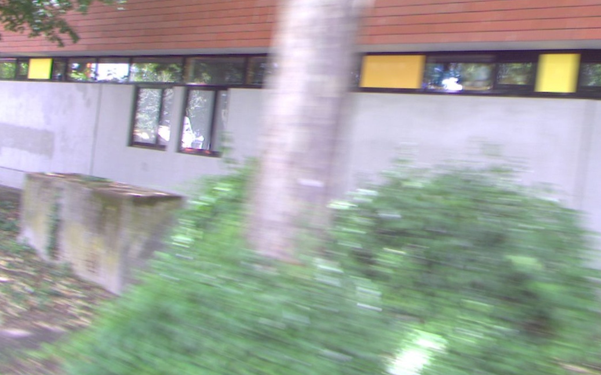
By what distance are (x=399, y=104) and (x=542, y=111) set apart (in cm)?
266

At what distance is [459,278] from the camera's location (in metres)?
3.73

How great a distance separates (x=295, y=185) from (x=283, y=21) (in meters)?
0.94

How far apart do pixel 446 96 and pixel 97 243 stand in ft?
19.7

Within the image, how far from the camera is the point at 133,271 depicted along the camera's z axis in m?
6.14

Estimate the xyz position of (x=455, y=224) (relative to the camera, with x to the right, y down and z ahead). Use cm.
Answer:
(107, 24, 384)

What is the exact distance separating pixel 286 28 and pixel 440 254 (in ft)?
5.60

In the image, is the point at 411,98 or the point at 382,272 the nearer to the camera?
the point at 382,272

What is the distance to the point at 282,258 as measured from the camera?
131 inches

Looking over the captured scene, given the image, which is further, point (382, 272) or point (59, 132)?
point (59, 132)

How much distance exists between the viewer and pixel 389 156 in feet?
34.0

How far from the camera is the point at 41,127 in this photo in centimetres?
1861

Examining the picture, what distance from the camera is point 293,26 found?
339 centimetres

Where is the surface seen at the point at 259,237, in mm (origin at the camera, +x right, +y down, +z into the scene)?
(-219, 277, 3337)

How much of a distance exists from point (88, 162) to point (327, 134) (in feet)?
48.1

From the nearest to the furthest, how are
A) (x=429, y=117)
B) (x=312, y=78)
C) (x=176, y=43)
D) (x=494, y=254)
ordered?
(x=312, y=78) → (x=494, y=254) → (x=429, y=117) → (x=176, y=43)

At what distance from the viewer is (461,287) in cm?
370

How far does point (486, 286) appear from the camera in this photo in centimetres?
363

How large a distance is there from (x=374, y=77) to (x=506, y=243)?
7.35 metres

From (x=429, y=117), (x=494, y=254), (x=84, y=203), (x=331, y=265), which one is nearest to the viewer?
(x=331, y=265)

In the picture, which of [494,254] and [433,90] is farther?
[433,90]

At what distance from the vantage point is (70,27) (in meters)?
13.7

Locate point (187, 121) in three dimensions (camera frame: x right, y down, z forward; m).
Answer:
(-2.60, -1.51, 14.36)
